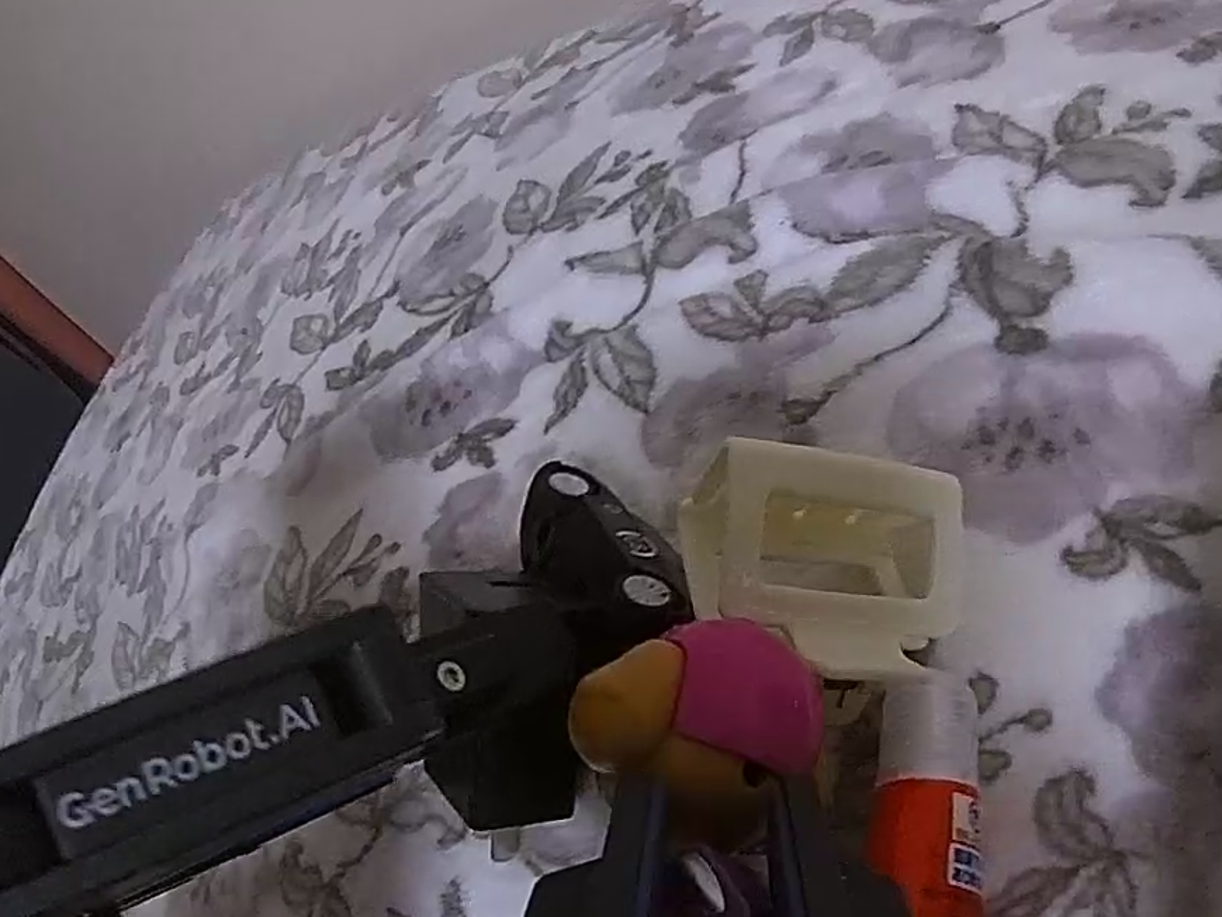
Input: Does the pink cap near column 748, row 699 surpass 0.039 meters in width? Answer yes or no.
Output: No.
